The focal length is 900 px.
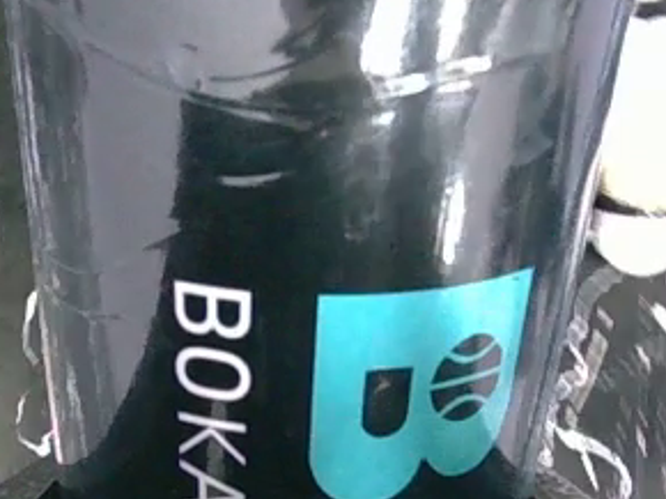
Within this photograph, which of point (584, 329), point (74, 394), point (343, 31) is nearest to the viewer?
point (343, 31)

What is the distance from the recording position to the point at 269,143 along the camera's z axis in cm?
8.1

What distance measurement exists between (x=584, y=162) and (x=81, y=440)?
0.064m

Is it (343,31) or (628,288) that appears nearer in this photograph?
(343,31)

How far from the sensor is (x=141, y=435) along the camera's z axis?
3.76 inches

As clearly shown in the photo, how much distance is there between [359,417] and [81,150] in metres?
0.038

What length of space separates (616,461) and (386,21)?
292 millimetres

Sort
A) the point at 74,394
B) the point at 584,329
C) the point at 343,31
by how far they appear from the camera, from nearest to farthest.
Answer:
the point at 343,31 < the point at 74,394 < the point at 584,329

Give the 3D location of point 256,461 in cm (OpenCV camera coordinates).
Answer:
(-0.8, 2.2, 9.2)

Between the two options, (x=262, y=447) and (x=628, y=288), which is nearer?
(x=262, y=447)

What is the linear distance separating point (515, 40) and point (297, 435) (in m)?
0.043

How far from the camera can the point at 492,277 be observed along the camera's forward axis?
0.092 metres

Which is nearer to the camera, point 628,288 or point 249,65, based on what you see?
point 249,65

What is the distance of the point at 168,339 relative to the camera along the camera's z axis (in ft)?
0.293

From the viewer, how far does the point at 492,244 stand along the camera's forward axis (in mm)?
90

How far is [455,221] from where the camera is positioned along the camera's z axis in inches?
3.42

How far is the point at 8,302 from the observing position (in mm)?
267

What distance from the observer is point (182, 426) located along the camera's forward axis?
3.65 inches

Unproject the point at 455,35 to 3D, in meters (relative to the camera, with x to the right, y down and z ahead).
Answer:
(0.011, -0.018, 0.080)

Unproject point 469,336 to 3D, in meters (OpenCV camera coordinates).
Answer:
(0.014, 0.009, 0.093)

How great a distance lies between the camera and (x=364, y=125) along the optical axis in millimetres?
81

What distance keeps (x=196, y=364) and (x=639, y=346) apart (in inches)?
11.14
